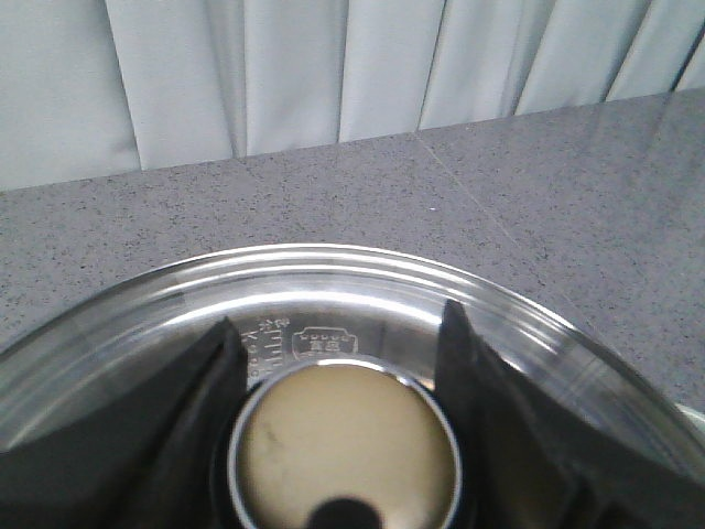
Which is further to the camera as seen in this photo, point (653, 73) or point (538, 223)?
point (653, 73)

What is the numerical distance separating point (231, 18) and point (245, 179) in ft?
0.437

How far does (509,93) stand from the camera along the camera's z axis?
605 millimetres

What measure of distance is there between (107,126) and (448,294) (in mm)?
355

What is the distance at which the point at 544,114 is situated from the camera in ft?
2.083

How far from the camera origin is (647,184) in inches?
21.10

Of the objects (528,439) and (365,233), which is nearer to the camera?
(528,439)

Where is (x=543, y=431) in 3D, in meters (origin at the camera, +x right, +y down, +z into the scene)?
(0.028, 0.028, 0.079)

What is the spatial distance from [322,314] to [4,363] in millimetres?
102

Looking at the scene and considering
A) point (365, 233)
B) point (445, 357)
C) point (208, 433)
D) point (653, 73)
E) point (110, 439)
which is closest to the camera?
point (110, 439)

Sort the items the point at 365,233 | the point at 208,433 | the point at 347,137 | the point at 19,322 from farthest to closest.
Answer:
the point at 347,137, the point at 365,233, the point at 19,322, the point at 208,433

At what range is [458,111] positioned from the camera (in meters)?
0.592

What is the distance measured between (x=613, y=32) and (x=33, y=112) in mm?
578

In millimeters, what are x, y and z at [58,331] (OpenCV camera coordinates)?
(-91, 28, 167)

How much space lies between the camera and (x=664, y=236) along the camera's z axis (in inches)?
18.65

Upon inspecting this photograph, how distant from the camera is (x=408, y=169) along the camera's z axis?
52.1 cm

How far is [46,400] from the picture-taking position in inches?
6.38

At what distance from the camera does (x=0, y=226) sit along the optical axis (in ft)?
1.361

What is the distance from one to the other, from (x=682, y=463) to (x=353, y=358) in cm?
10.9

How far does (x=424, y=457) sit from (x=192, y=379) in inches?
1.64

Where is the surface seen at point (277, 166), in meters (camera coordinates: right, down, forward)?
(-0.072, -0.069, 0.506)

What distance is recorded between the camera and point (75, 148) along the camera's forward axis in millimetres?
447

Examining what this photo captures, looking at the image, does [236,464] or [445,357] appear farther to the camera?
[445,357]
